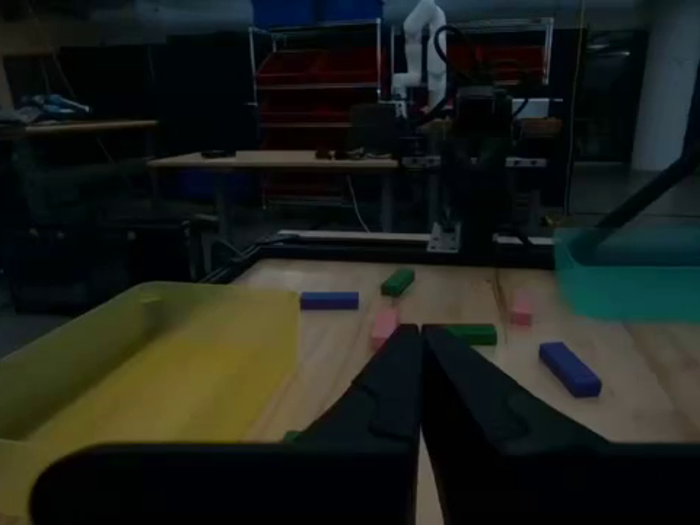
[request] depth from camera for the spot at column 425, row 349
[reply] About 0.3 ft
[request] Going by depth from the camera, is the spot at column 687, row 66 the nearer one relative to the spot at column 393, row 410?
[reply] Nope
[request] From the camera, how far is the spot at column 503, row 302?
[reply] About 2.0 ft
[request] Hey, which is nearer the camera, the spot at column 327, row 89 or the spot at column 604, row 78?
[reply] The spot at column 327, row 89
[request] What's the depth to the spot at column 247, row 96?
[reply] About 12.6 ft
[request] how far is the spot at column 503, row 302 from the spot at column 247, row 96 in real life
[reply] About 12.0 ft
